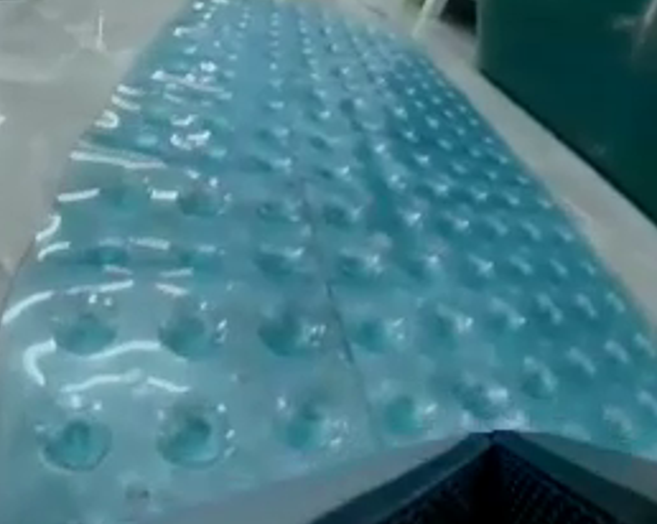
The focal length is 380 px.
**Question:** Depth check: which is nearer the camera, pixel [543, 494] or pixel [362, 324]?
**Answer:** Pixel [543, 494].

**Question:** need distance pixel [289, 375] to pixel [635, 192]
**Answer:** 58 centimeters.

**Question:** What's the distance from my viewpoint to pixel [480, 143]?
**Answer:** 41 centimeters.

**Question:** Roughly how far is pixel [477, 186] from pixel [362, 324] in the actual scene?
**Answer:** 20 centimeters.

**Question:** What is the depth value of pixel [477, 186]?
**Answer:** 33 centimeters.

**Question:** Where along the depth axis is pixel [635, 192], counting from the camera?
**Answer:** 46 centimeters.

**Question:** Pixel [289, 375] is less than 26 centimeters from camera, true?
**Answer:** Yep.

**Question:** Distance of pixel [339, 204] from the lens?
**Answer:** 26 centimeters.

